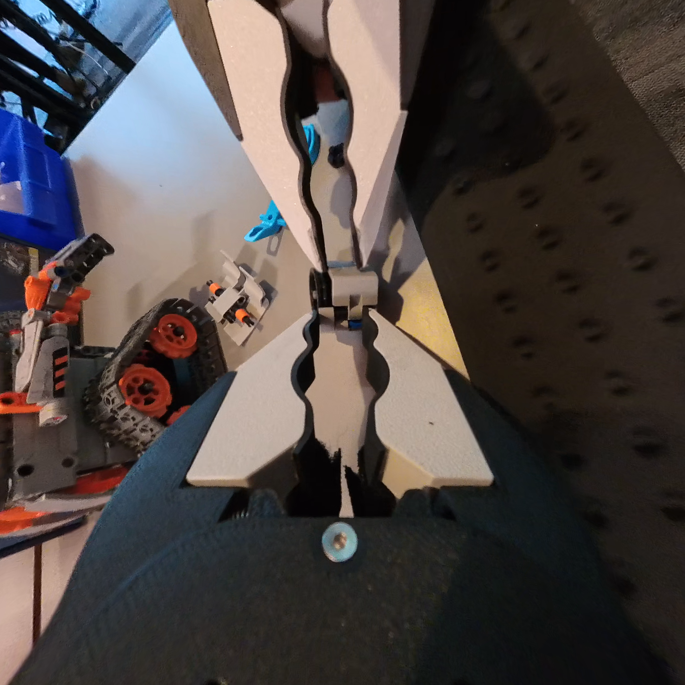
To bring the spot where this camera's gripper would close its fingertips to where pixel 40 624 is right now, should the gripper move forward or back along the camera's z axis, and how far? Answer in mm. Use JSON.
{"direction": "forward", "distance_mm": 163}

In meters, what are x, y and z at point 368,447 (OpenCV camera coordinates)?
(0.007, 0.029, 0.079)

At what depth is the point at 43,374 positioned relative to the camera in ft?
0.48

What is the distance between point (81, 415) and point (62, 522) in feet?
0.27

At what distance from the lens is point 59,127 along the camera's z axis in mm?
2197

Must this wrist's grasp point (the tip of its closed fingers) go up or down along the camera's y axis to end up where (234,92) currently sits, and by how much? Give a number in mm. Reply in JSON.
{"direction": "up", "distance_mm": 81}

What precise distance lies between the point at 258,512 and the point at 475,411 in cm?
5.9

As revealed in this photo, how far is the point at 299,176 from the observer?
122 millimetres

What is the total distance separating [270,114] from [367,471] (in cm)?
17.9

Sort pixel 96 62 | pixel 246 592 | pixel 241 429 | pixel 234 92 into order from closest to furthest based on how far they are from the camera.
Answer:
pixel 246 592 → pixel 241 429 → pixel 234 92 → pixel 96 62

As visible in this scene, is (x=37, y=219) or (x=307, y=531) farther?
(x=37, y=219)

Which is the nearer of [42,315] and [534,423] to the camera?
[534,423]

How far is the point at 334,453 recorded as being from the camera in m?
0.18

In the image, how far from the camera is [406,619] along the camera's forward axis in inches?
1.61

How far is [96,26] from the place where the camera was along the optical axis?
94.21 inches

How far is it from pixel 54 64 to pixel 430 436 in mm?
4112

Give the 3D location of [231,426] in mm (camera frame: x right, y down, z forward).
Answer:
(-29, 22, 75)

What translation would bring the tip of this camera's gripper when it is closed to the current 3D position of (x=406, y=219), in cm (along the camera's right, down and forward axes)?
(3.9, -6.0, 2.5)

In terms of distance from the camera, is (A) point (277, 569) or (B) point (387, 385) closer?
(A) point (277, 569)

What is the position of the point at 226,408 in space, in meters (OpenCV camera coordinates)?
(-0.032, 0.018, 0.080)

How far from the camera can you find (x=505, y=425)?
0.245 ft

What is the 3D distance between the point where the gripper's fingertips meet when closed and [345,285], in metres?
0.01

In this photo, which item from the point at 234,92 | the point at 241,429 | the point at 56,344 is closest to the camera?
the point at 241,429

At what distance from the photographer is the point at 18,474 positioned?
0.14 meters

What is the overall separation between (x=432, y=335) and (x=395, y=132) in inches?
3.82

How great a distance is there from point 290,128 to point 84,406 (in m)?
0.19

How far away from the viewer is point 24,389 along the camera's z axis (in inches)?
5.66
